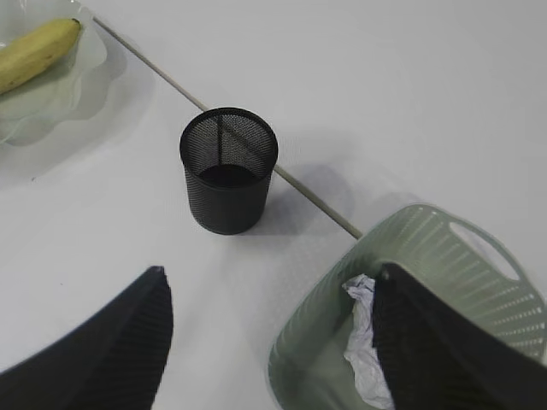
The spot at pixel x=448, y=295 appears at a camera distance of 407 millimetres.
Given the spot at pixel x=511, y=336 and the spot at pixel x=327, y=155, the farther one from the lens is the spot at pixel x=327, y=155.
The spot at pixel x=261, y=357 appears at a camera distance of 370 millimetres.
